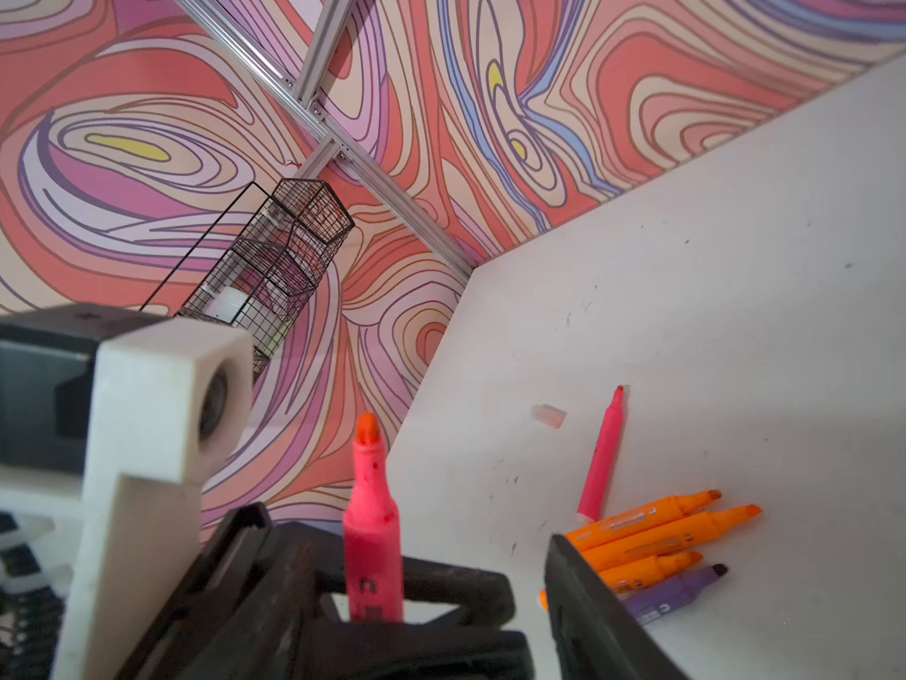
Should the end effector go left or right so it's aligned with the pink pen at [371, 518]? Format: JSON
=> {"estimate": "left"}
how far in front of the tool tip is the pink pen at [371, 518], along the approach
[millimeters] Format: JSON
=> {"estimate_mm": 10}
Where's the purple pen at [658, 600] relative to the claw, left or right? Format: JSON
=> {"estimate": "right"}
What's the range from the camera to the purple pen at [658, 600] (millimeters)? Format: JSON
=> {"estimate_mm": 239}
